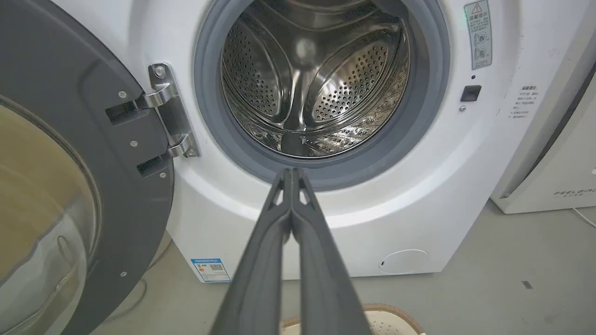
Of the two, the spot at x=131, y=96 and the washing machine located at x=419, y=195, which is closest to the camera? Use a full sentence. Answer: In the depth comparison of the spot at x=131, y=96 and the washing machine located at x=419, y=195, the closer one is the spot at x=131, y=96.
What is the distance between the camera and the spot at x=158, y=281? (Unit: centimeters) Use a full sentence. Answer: The camera sees the spot at x=158, y=281 at a depth of 62.2cm.
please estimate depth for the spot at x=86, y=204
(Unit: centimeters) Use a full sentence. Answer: The distance between the lens and the spot at x=86, y=204 is 24.6cm.
